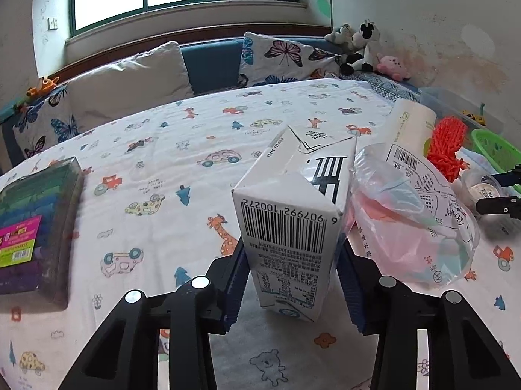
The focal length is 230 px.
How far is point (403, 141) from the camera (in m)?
0.219
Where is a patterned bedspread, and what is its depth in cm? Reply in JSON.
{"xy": [157, 216], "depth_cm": 20.3}
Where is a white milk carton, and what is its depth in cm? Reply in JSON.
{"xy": [291, 199], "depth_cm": 8.1}
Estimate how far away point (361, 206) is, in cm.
17.2
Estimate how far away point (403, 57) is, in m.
1.128
